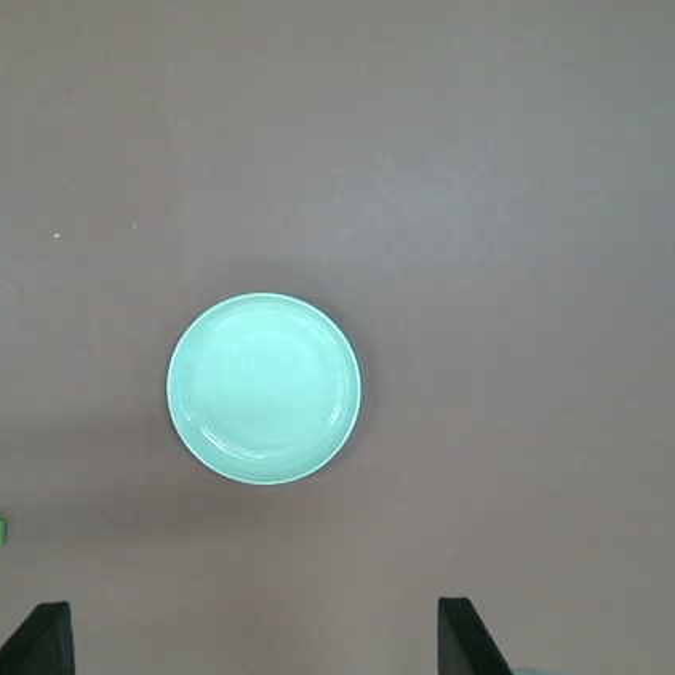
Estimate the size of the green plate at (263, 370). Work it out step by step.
Actual span ≈ 19.7 cm
Opposite edges: (195, 321), (331, 456)
Span in pixels = sqrt((331 - 195)^2 + (456 - 321)^2) = 192 px
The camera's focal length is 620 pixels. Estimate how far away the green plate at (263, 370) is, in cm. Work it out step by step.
Depth = focal length * actual span / span in pixels = 620 * 19.7 / 192 = 63.6 cm
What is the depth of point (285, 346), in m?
0.648
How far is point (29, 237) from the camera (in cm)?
63.9
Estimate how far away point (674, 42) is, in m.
0.601
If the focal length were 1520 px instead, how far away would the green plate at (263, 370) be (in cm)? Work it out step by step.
Depth = focal length * actual span / span in pixels = 1520 * 19.7 / 192 = 156.0 cm
